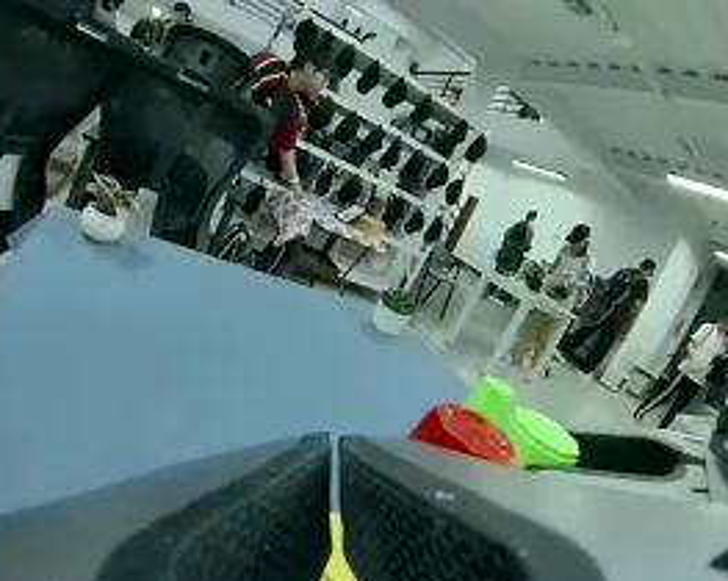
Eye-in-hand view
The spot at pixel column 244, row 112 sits 110.2 centimeters from the camera.
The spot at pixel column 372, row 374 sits 60.1 centimeters from the camera.
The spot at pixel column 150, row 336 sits 40.5 centimeters from the camera.
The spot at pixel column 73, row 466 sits 23.0 centimeters from the camera.
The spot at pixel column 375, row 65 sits 275.3 centimeters from the camera.
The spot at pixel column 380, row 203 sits 341.7 centimeters from the camera.
